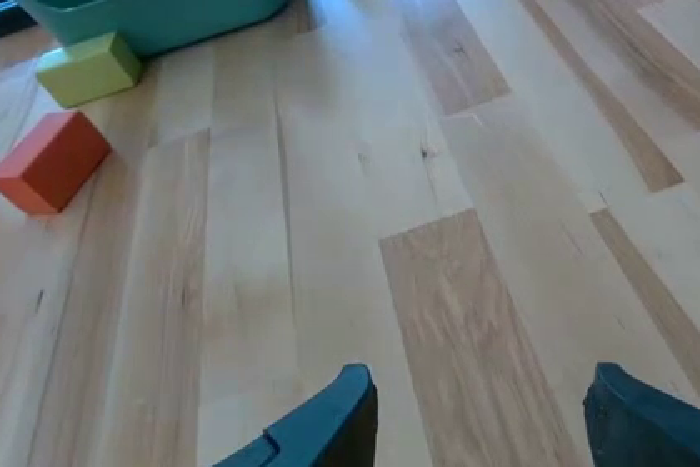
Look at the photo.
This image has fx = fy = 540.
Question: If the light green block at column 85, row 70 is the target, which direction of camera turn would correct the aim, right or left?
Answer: left

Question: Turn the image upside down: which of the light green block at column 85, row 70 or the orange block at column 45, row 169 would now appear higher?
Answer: the orange block

